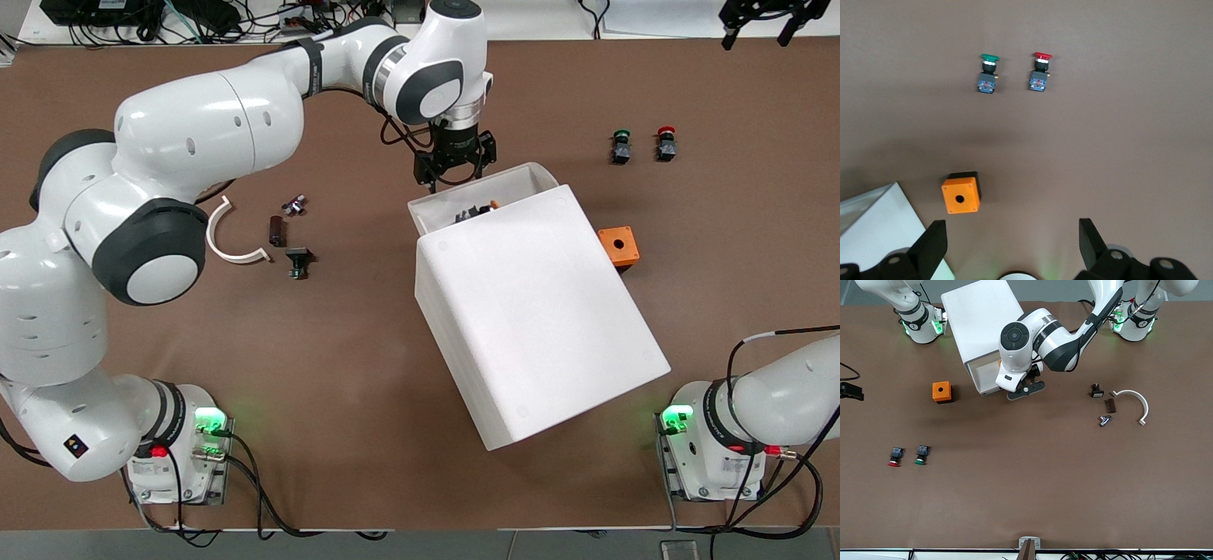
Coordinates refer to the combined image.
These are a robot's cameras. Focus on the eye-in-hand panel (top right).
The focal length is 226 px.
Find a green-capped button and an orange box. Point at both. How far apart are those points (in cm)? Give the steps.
Green-capped button: at (990, 72), depth ≈ 48.4 cm
Orange box: at (961, 194), depth ≈ 52.6 cm
Gap in the image plane ≈ 28.2 cm
Depth gap = 52.6 - 48.4 = 4.2 cm
Total distance = √(gap in the image plane² + depth gap²) = √(28.2² + 4.2²) = 28.5 cm
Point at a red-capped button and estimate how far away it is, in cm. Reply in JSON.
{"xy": [1039, 71], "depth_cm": 48.0}
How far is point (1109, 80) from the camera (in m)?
0.508
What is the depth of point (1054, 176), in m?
0.584
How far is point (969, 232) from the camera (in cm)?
63.7
